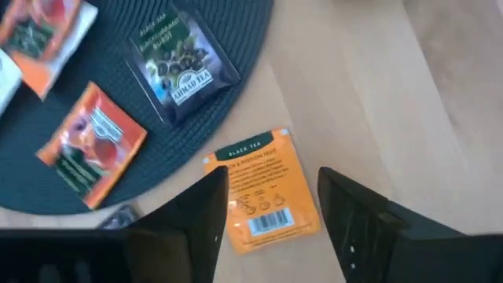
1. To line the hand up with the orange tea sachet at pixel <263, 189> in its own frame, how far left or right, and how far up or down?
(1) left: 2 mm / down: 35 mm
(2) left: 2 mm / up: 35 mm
(1)
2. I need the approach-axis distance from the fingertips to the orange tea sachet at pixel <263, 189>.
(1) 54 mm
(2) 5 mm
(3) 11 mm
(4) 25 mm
(1)
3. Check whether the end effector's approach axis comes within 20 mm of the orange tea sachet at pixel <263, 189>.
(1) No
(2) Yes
(1)
